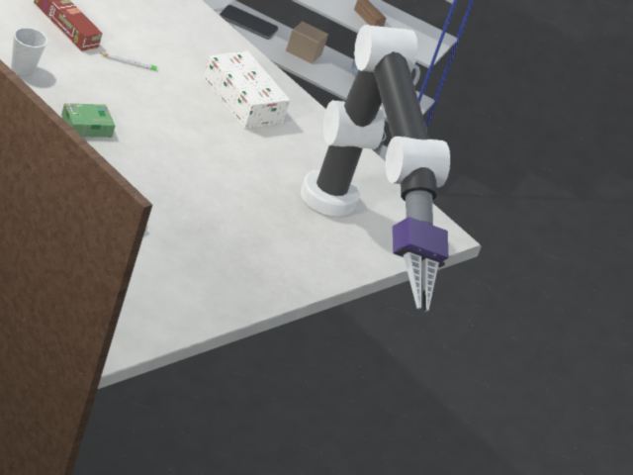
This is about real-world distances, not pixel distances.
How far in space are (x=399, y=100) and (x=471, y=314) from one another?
1.423 metres

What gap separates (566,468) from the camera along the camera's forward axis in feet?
19.435

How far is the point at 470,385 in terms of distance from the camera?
19.899ft

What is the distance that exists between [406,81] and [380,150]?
166.4cm

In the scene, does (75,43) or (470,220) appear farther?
(470,220)

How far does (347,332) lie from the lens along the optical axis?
609.7 cm

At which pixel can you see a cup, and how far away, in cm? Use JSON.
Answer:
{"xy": [27, 50], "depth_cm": 527.7}

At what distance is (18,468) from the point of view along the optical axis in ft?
15.929

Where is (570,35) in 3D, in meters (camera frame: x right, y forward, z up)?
(0.703, 7.444, 0.561)

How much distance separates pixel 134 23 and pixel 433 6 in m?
1.918

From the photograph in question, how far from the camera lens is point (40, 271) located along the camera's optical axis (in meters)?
4.663

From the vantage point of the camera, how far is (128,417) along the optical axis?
565.5 centimetres

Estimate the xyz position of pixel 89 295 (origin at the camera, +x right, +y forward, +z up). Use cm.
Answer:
(-38.7, 457.4, -9.9)

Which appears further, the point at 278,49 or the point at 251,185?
the point at 278,49

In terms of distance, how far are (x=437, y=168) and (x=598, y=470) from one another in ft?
4.299

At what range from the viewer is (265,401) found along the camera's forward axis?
5.821 metres

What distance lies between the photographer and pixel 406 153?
191.35 inches

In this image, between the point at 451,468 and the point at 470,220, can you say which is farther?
the point at 470,220

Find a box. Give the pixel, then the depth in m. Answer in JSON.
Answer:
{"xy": [89, 119], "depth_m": 5.214}
